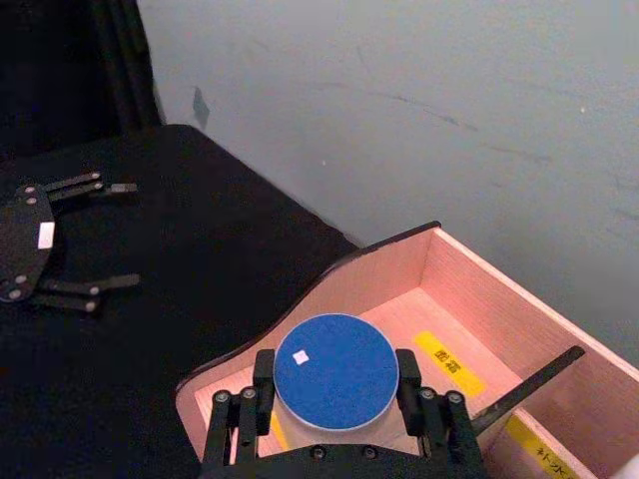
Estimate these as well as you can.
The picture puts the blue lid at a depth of 14.5 cm.
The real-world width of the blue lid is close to 4.6 cm.
